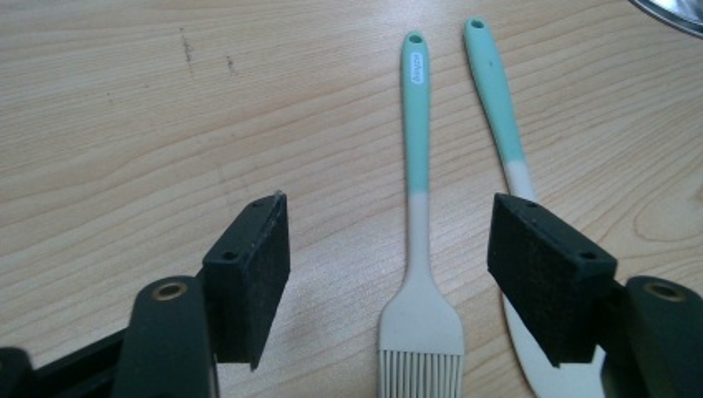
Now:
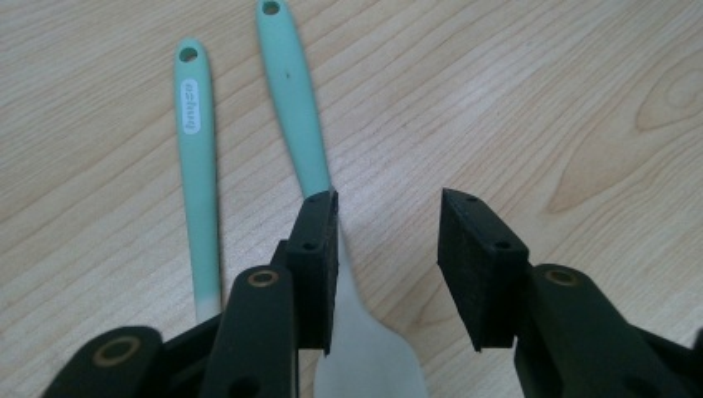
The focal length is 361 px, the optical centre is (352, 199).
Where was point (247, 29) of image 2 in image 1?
[454, 36]
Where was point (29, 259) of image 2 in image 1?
[276, 141]
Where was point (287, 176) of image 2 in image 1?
[481, 130]
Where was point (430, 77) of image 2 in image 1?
[591, 91]
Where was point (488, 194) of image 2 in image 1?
[643, 176]
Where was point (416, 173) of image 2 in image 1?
[583, 149]
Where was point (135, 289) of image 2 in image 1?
[355, 179]
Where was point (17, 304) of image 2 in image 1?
[262, 169]
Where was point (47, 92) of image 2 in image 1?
[306, 44]
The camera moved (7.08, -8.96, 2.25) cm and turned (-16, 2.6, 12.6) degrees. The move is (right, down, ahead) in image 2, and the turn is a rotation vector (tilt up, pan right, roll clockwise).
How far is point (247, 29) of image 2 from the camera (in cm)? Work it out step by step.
Match in image 1: (454, 36)
Lens distortion: small
With the camera's turn undone = (454, 36) rotated by (16, -2.6, -12.6) degrees = (398, -126)
Disparity in y = -126 - 29 = -155 px
Pixels from centre = -126 - 199 = -325 px
Depth = (focal length * move down - pixels from centre * move ahead) / disparity = (361 * (-8.96) - (-325) * 2.25) / (-155) = (-3234.56 - (-731.25)) / (-155) = -2503.31 / (-155) = 16.2 cm
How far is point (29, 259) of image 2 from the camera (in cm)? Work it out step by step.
Match in image 1: (276, 141)
Lens distortion: small
With the camera's turn undone = (276, 141) rotated by (16, -2.6, -12.6) degrees = (228, 52)
Disparity in y = 52 - 259 = -207 px
Pixels from centre = 52 - 199 = -147 px
Depth = (focal length * move down - pixels from centre * move ahead) / disparity = (361 * (-8.96) - (-147) * 2.25) / (-207) = (-3234.56 - (-330.75)) / (-207) = -2903.81 / (-207) = 14.0 cm
